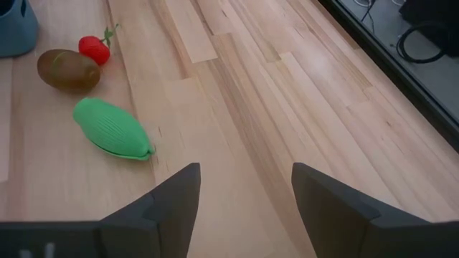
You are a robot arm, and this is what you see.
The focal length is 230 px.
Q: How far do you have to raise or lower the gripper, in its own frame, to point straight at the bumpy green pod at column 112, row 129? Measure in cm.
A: It's 2.7 centimeters down.
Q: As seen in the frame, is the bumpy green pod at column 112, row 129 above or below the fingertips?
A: The bumpy green pod at column 112, row 129 appears above the fingertips in the frame.
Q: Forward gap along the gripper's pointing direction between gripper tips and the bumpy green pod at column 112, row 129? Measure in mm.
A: Around 127 millimeters to go.
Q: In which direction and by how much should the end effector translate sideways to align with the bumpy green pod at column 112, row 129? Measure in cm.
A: 12.8 centimeters to the left, more or less.
